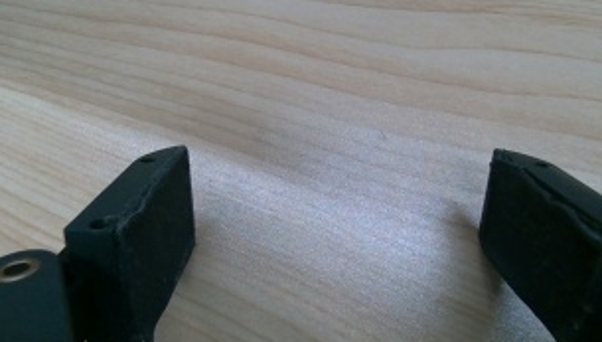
Let me know whether pixel (573,18) is farther from the camera than 19 cm. Format: JSON -> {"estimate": false}
Compute the norm of the vector from pixel (224,113) to pixel (387,113). (Unit: centimeters) Roughly is fine. Format: JSON -> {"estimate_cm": 5}
Is it pixel (561,182) or pixel (224,113) that's farther from the camera? Format: JSON -> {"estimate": "pixel (224,113)"}
How far is pixel (139,137) from where the picture was taken in centimeters? Roughly is fine. Format: JSON -> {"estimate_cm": 12}
